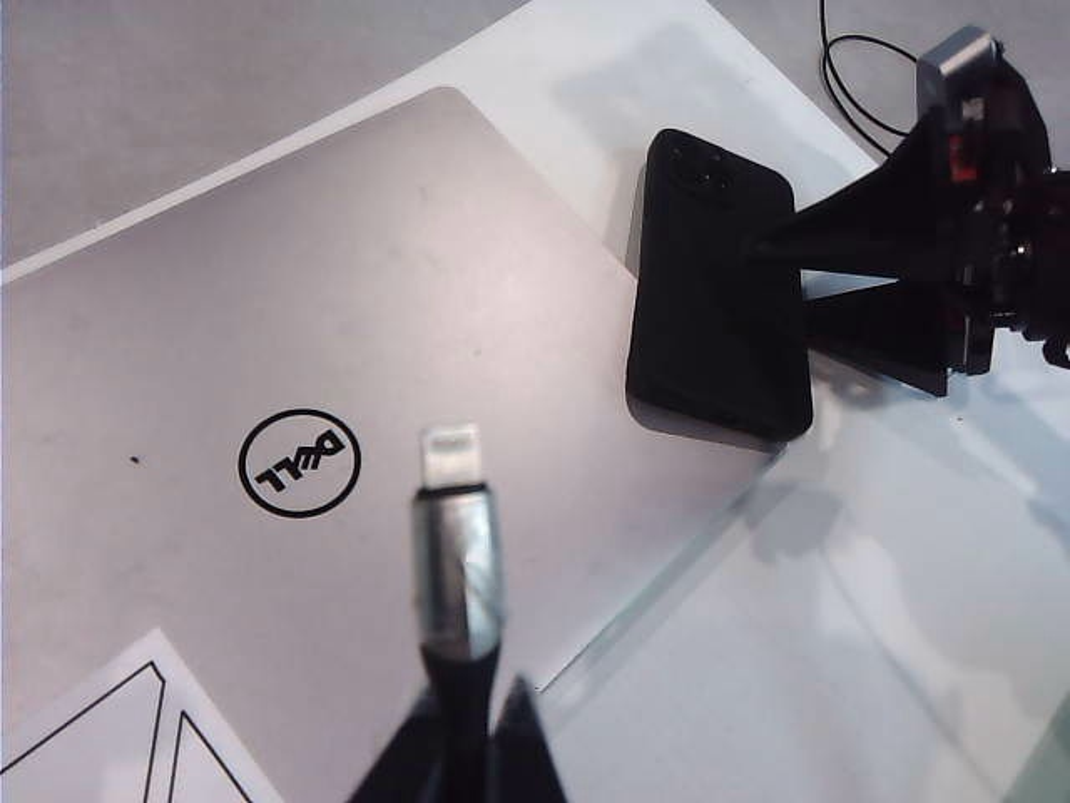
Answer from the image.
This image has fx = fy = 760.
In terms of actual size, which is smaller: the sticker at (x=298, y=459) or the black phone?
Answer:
the sticker
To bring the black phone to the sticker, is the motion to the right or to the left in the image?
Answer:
left
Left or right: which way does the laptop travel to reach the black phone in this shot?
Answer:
right
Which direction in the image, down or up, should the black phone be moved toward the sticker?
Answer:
down
